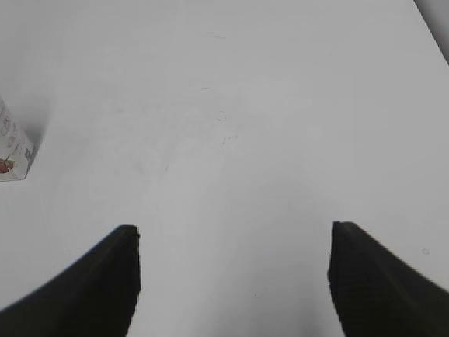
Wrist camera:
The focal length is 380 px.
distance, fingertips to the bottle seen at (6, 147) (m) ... 0.352
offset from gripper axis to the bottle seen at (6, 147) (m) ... 0.224 to the left; 0.063 down
